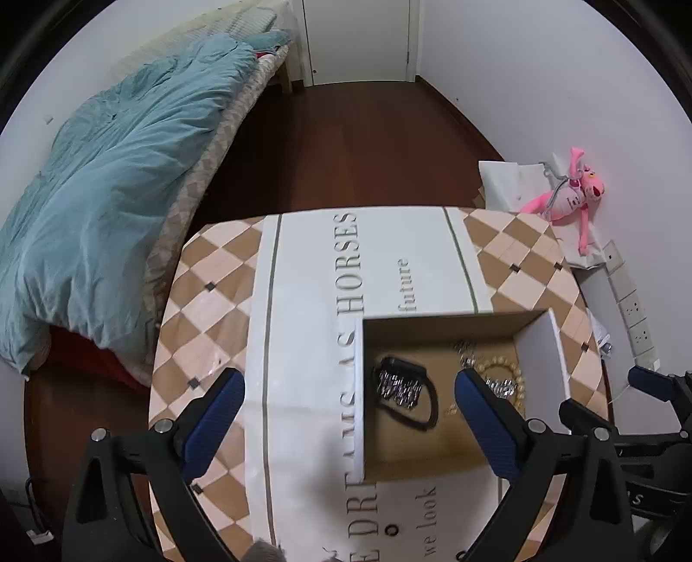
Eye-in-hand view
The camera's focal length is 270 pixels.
* **depth reading for the spot at pixel [478, 330]:** 22.7 cm.
* **the spot at pixel [488, 399] depth:** 8.2 cm.
* **nearer item, the spot at pixel [294, 104] vs the spot at pixel [450, 88]:** The spot at pixel [450, 88].
* **est. distance the spot at pixel [500, 97] to the spot at pixel [488, 399]:** 137.8 cm.
* **dist the spot at pixel [539, 295] to the spot at pixel [478, 330]:** 13.3 cm.
* **the spot at pixel [539, 295] depth value:** 27.3 cm.
* **the spot at pixel [403, 158] depth from viewpoint:** 110.2 cm.
